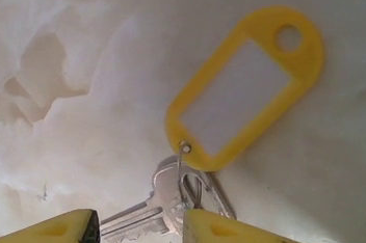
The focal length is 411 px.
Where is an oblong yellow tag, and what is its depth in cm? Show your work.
Location: (247, 86)
Edges: (212, 55), (275, 120)
Size in the image = √((275 − 212)² + (120 − 55)²) = 91 px
Actual size ≈ 2.2 cm
Distance from the camera = focal length × actual size ÷ size in the image = 411 × 2.2 ÷ 91 = 9.9 cm
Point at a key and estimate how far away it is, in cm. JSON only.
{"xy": [157, 209], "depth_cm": 12.4}
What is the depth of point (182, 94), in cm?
11.2
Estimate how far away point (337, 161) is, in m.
0.091
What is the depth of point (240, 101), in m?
0.102
